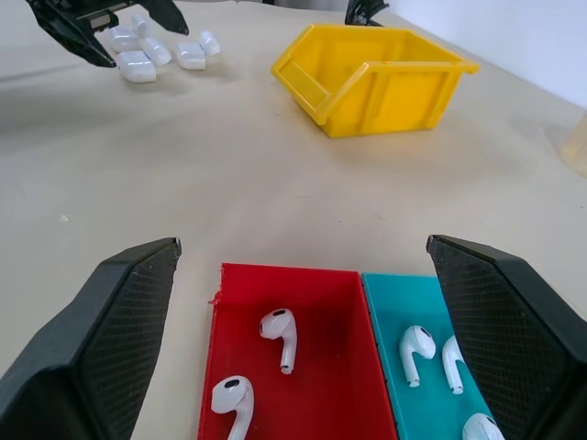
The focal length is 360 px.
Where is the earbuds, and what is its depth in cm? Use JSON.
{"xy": [280, 335], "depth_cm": 19.5}
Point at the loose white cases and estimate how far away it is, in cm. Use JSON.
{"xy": [138, 55], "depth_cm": 38.9}
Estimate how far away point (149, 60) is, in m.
0.395
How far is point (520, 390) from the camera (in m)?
0.065
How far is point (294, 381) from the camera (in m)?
0.185
